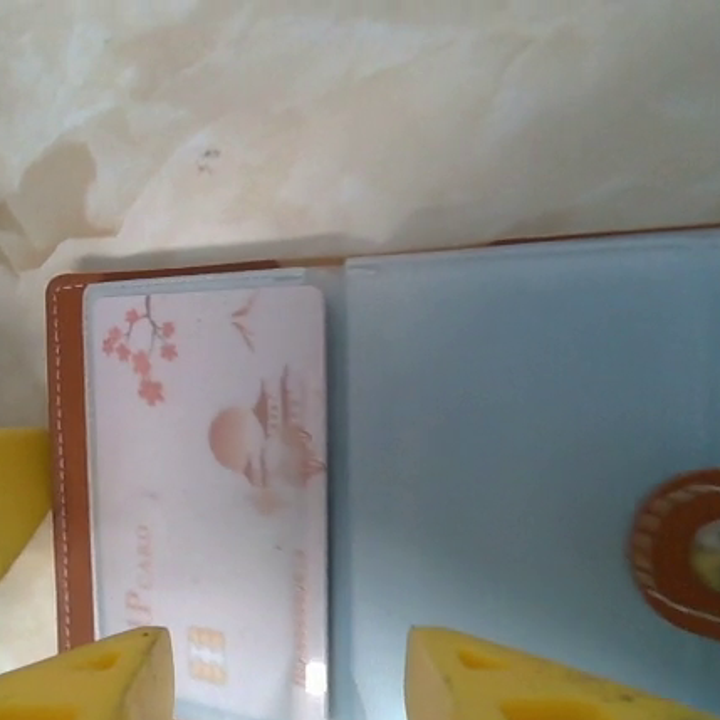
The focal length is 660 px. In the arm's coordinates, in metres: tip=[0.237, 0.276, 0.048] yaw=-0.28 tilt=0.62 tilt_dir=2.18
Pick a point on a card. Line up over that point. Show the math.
Card: at (208, 502)
Spot straight below the gripper: (369, 592)
Offset right in the image ≈ -0.033 m
Offset up in the image ≈ 0.013 m
Image right, in the arm's axes = (cos(yaw), sin(yaw)) = (cos(-0.28), sin(-0.28)) = (0.961, -0.276)
Image up, in the arm's axes = (-sin(yaw), cos(yaw)) = (0.276, 0.961)
Move = offset right × image right + offset up × image up = -0.033 × (0.961, -0.276) + 0.013 × (0.276, 0.961) = (-0.028, 0.022) m
Goal = tip + move = (0.237, 0.276) + (-0.028, 0.022) = (0.209, 0.298) m
Distance to move = √((-0.028)² + 0.022²) = 0.036 m
Lined up before the move (within 0.02 m)? 0.036 ≥ 0.02, so no
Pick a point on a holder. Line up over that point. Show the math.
Holder: at (64, 502)
Spot straight below the gripper: (369, 592)
Offset right in the image ≈ -0.073 m
Offset up in the image ≈ 0.009 m
Image right, in the arm's axes = (cos(yaw), sin(yaw)) = (cos(-0.28), sin(-0.28)) = (0.961, -0.276)
Image up, in the arm's axes = (-sin(yaw), cos(yaw)) = (0.276, 0.961)
Move = offset right × image right + offset up × image up = -0.073 × (0.961, -0.276) + 0.009 × (0.276, 0.961) = (-0.068, 0.029) m
Goal = tip + move = (0.237, 0.276) + (-0.068, 0.029) = (0.169, 0.305) m
Distance to move = √((-0.068)² + 0.029²) = 0.074 m
Lined up before the move (within 0.02 m)? 0.074 ≥ 0.02, so no
